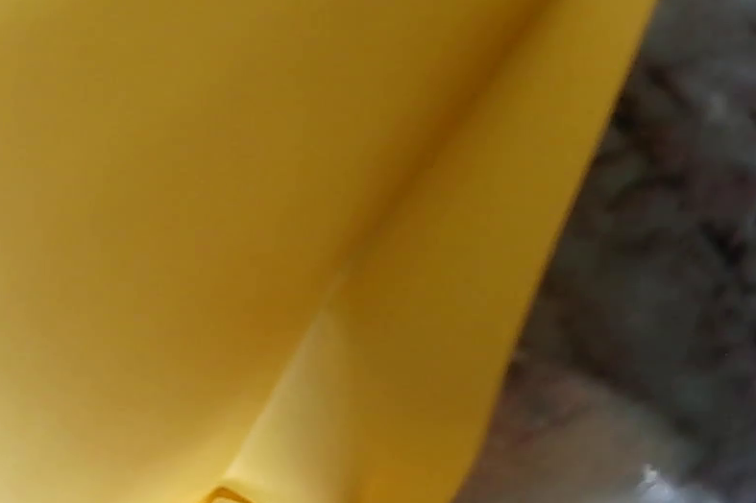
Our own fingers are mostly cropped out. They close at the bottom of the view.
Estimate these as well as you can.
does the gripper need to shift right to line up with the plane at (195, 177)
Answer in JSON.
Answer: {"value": false}
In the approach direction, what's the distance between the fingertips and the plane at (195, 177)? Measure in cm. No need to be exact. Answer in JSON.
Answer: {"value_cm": 1}
